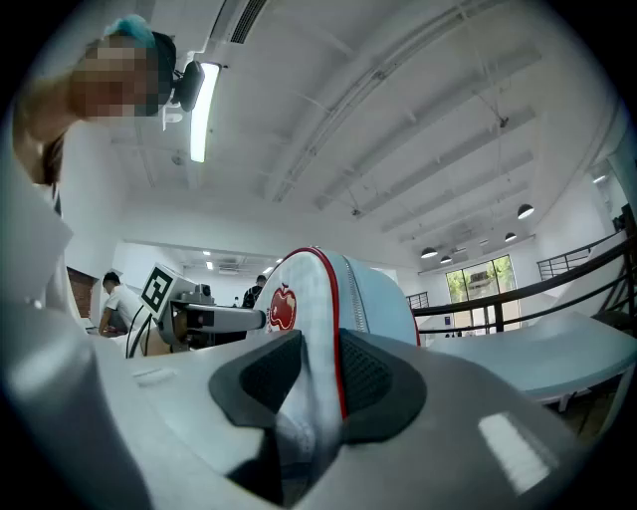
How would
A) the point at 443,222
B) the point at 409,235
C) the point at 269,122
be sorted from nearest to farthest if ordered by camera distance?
the point at 269,122
the point at 443,222
the point at 409,235

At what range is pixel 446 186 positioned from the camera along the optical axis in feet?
11.482

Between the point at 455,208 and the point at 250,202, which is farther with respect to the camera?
the point at 455,208

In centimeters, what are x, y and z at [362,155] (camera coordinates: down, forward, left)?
(-201.3, 266.9, -90.8)

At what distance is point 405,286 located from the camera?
6437 millimetres

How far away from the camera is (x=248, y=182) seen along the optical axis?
2.908 m

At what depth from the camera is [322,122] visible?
175.2 cm

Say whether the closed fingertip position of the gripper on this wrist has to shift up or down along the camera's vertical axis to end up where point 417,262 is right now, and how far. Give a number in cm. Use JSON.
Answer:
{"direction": "down", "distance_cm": 34.6}

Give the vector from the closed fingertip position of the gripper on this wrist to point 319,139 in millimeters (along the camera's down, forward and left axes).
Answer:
(-1880, 1944, -40)

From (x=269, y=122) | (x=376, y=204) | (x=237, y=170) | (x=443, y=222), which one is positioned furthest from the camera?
(x=443, y=222)

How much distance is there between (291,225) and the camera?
359.4 cm

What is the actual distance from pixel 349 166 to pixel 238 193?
98.66 inches

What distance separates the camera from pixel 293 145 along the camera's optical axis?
83.18 inches

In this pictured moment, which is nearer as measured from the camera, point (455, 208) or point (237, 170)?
point (237, 170)

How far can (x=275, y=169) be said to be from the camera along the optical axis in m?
2.630

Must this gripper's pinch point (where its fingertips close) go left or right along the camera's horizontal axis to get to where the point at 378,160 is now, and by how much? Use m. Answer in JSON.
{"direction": "right", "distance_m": 1.208}

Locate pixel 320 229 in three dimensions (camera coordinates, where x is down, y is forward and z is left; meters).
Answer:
(-0.707, 4.113, -0.084)

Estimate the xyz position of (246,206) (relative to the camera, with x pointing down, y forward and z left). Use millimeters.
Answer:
(-1063, 3037, 1565)

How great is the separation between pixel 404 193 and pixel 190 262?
364.30 inches

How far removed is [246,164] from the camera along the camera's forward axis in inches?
97.16

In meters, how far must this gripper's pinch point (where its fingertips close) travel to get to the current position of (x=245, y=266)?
8.463

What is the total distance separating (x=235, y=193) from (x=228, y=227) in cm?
82.0

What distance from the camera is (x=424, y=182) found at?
3421 mm

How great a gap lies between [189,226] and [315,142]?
106.41 inches

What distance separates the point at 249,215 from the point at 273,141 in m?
1.584

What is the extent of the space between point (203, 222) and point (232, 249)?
80.1 cm

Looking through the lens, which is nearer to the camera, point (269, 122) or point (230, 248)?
point (269, 122)
